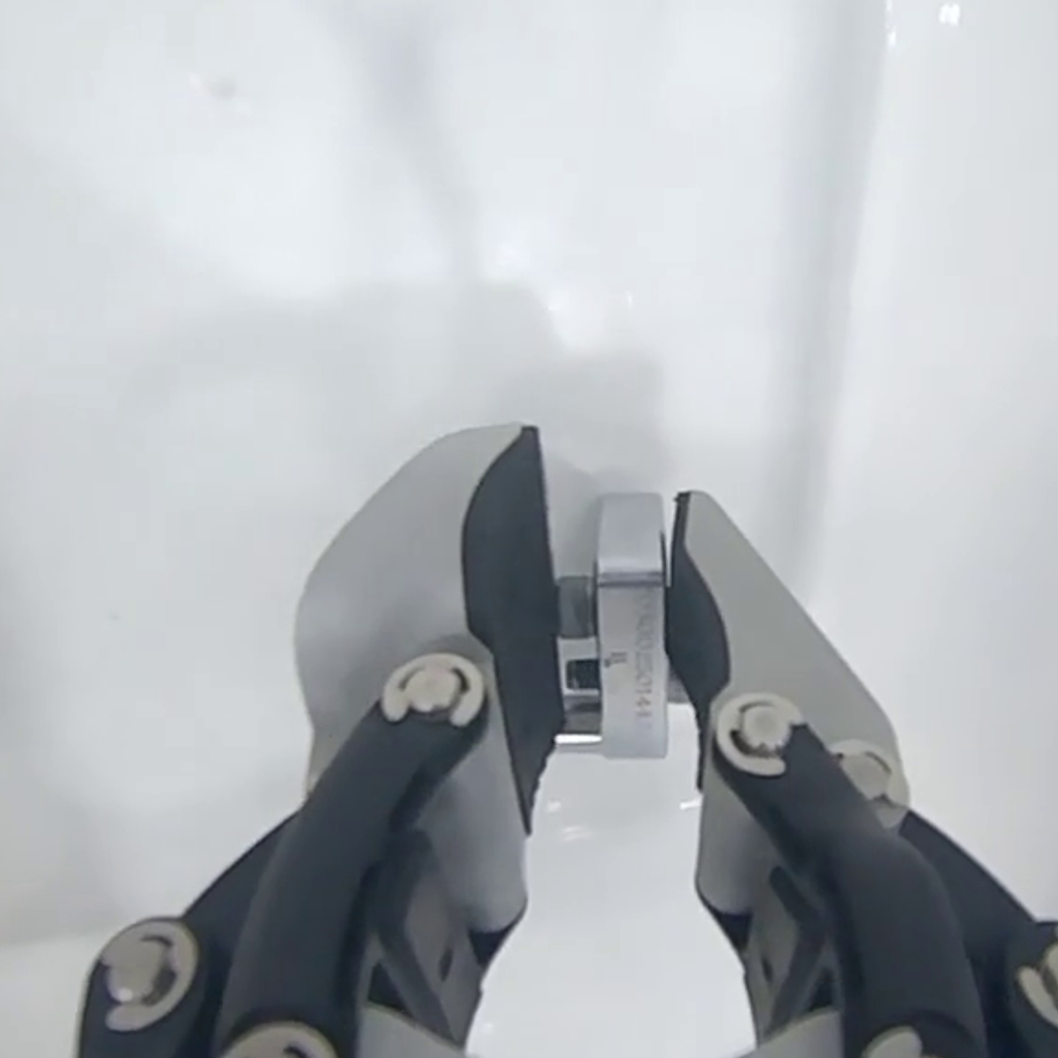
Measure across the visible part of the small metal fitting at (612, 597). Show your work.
Physical size ≈ 3.9 cm
Edges: (612, 494), (612, 759)
Size in pixels = 759 − 494 = 265 px
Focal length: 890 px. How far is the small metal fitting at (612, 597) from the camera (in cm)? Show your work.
Depth = focal length × physical size ÷ size in pixels = 890 × 3.9 ÷ 265 = 13.1 cm
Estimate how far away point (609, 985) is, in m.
0.199
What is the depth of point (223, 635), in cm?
13.7
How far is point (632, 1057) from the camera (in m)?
0.217
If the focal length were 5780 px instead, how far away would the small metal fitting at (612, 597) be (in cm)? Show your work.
Depth = focal length × physical size ÷ size in pixels = 5780 × 3.9 ÷ 265 = 85.1 cm
